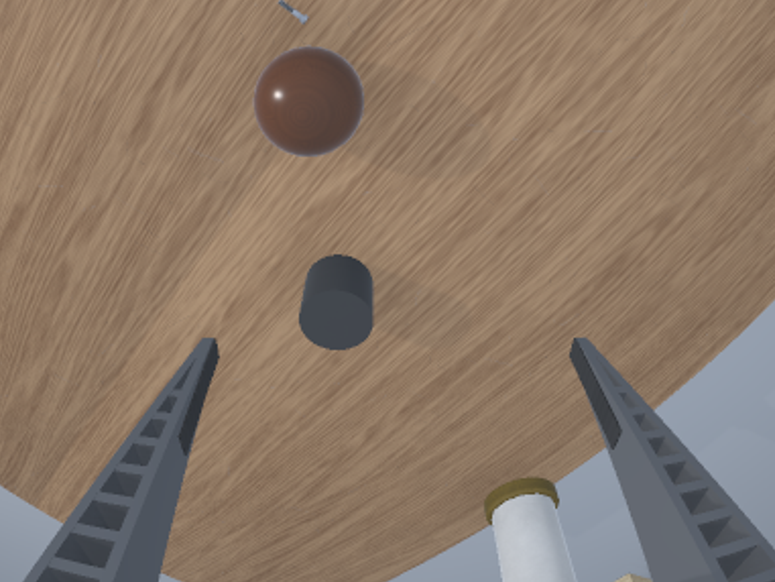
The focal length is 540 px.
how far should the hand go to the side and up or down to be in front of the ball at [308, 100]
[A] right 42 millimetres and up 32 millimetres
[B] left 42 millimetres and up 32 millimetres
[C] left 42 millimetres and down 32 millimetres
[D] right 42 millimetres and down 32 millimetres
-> [B]
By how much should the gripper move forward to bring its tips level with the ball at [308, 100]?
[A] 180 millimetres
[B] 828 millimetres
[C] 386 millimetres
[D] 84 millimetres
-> [A]
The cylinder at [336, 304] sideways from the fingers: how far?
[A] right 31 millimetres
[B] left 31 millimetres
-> [B]
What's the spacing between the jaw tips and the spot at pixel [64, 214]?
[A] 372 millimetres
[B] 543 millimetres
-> [A]
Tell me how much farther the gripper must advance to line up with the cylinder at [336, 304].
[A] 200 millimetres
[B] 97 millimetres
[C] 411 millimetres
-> [A]
